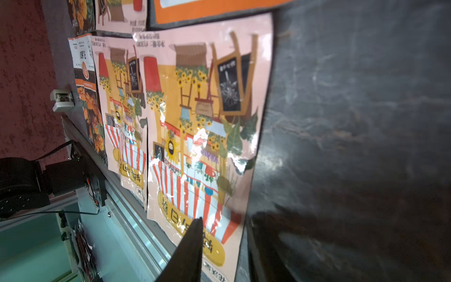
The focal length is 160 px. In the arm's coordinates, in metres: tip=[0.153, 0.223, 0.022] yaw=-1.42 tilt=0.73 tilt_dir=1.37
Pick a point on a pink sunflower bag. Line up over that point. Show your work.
Pink sunflower bag: pixel (202, 122)
Where the gripper would land: (235, 216)
Gap right in the image ~ -0.027 m
Gap up in the image ~ 0.057 m
Image right, in the arm's axes = (cos(yaw), sin(yaw)) = (cos(-1.42), sin(-1.42)) = (0.150, -0.989)
Image up, in the arm's axes = (-sin(yaw), cos(yaw)) = (0.989, 0.150)
Move = gap right * image right + gap up * image up = -0.027 * (0.150, -0.989) + 0.057 * (0.989, 0.150) = (0.052, 0.035) m
New position = tip + move = (0.153, 0.223) + (0.052, 0.035) = (0.205, 0.258) m
Length of the move = sqrt(0.052**2 + 0.035**2) = 0.063 m
Lined up already (within 0.02 m)? 0.063 >= 0.02, so no
